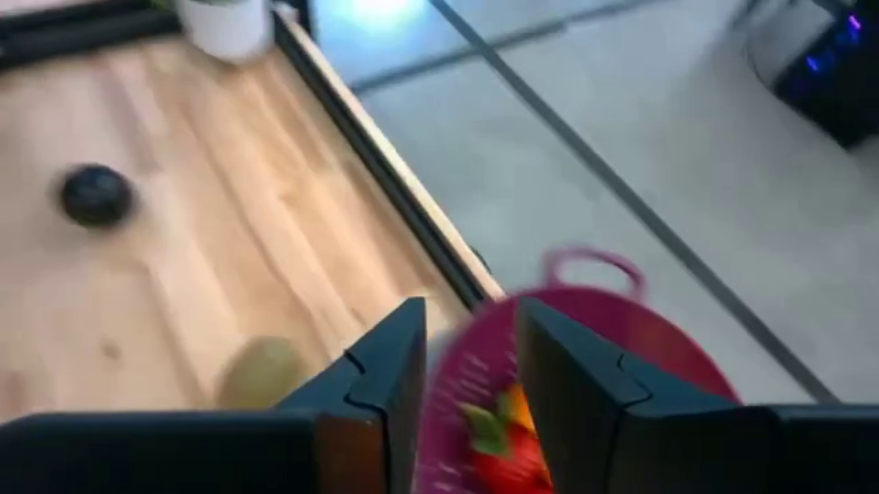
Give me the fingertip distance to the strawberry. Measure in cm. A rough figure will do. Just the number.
12
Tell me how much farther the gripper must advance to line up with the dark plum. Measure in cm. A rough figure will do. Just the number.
28
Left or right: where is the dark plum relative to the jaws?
left
